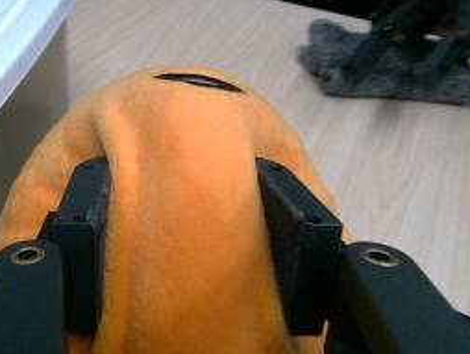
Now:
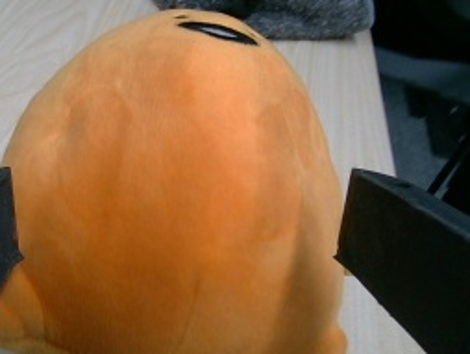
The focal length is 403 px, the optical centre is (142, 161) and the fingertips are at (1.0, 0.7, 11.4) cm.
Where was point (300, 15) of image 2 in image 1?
[417, 81]
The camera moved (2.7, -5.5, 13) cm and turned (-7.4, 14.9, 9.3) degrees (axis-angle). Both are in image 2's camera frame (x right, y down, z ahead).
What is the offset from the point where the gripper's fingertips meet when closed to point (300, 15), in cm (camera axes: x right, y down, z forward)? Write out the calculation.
Match in image 1: (417, 81)
Lens distortion: small, but the shift is too small to rely on once the turn is undone
Depth by eye ≈ 32.2 cm
Right of the camera = (x − centre x) × depth / focal length = (300 − 142) × 32.2 / 403 = 12.6 cm
Down from the camera = (y − centre y) × depth / focal length = (15 − 161) × 32.2 / 403 = -11.7 cm
From the fingertips = (right, down, depth) − fingertips = (12.6, -11.7, 32.2) − (1.0, 0.7, 11.4) = (11.6, -12.4, 20.8) cm
Is that point where the fingertips would close? no
